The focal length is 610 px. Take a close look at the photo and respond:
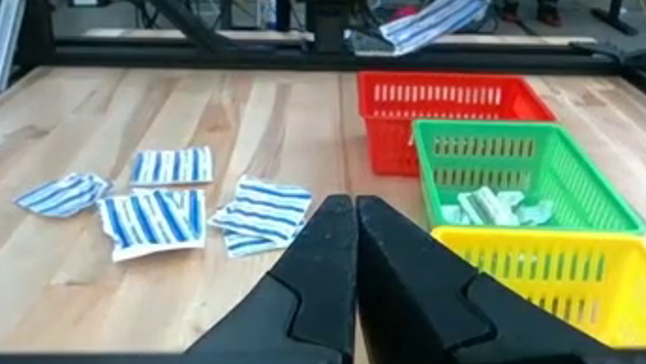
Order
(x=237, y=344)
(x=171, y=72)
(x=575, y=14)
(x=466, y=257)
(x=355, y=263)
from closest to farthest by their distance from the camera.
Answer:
(x=237, y=344) → (x=355, y=263) → (x=466, y=257) → (x=171, y=72) → (x=575, y=14)

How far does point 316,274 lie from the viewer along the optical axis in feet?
0.252

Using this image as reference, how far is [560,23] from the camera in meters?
4.056

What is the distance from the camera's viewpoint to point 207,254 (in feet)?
1.325

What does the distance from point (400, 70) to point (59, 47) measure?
42.9 cm

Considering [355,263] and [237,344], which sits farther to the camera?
[355,263]

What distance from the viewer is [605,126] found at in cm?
61.1

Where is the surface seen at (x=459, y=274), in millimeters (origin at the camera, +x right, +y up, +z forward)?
(17, -11, 78)

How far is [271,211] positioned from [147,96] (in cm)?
29.1

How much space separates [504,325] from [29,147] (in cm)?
54.8

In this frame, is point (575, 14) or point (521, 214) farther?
point (575, 14)

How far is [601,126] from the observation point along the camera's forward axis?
611 mm

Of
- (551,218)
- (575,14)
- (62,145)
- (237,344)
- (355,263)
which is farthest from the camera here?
(575,14)

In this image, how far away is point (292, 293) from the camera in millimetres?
72

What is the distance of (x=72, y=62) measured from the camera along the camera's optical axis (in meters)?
0.751

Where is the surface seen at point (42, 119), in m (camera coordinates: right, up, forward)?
(-0.277, 0.062, 0.593)

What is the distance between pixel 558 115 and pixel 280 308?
2.044ft

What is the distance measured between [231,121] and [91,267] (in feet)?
0.827

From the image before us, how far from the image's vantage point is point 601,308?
337 millimetres

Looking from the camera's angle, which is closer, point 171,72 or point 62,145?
point 62,145

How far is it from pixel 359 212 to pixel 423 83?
19.17 inches

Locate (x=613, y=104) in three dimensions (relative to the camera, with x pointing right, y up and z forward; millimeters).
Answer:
(315, 85, 665)

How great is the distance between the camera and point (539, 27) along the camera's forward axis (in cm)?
402.8
